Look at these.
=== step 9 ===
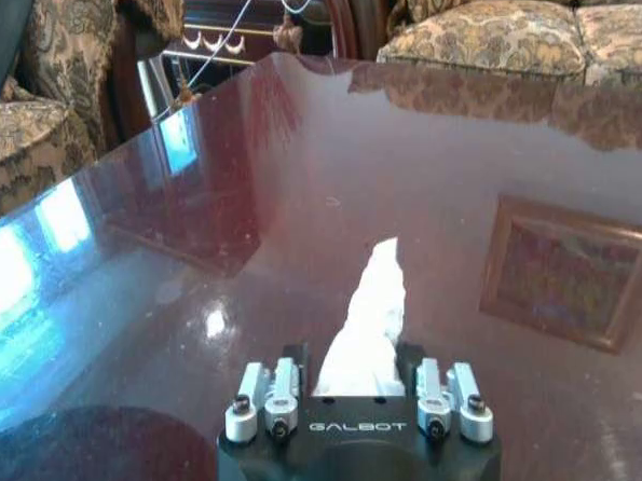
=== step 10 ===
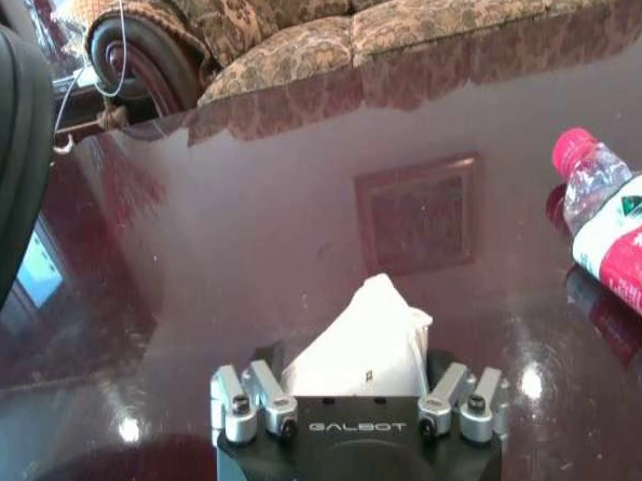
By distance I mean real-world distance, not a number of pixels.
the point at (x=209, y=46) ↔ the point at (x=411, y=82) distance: 857 millimeters.
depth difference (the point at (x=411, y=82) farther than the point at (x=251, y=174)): 104 millimeters.
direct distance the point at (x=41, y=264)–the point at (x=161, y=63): 838 millimeters.
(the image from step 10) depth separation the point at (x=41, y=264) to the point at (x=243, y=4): 909 millimeters.
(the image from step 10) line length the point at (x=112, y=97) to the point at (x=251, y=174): 971 millimeters.
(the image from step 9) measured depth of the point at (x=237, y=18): 1274 millimeters.
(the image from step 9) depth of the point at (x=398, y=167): 390 millimeters.
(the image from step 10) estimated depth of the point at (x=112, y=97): 1194 millimeters.
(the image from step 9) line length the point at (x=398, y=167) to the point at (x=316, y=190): 97 millimeters.
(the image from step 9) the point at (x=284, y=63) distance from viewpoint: 678 millimeters.
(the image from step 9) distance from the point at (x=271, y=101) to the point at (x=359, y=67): 195 millimeters.
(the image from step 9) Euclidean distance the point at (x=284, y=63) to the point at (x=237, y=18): 727 millimeters.
